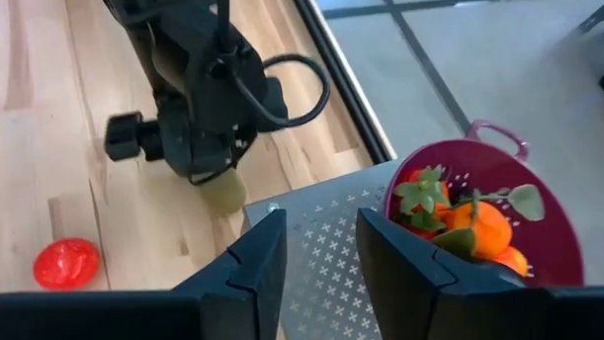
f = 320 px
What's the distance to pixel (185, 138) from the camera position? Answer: Around 27.1 cm.
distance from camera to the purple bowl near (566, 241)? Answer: Around 23.7 cm.
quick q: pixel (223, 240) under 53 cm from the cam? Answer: Yes.
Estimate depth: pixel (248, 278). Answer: Around 6.2 cm.
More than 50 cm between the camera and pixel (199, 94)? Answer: No.
